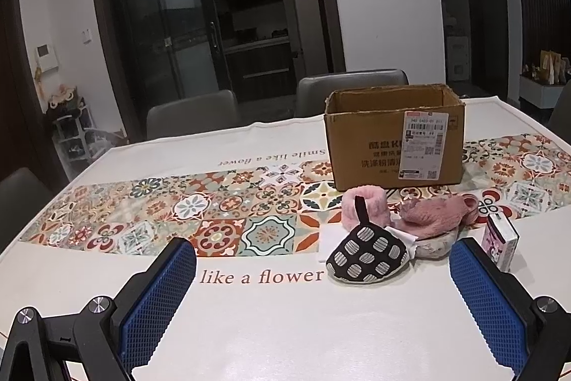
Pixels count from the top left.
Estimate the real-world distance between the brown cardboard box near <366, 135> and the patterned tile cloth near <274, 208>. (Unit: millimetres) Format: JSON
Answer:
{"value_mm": 208}
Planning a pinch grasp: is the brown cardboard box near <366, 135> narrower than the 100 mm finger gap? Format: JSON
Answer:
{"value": false}
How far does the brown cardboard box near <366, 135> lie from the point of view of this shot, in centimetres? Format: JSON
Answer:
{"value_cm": 50.1}
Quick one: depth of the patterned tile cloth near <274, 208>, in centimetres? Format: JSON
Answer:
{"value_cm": 54.5}
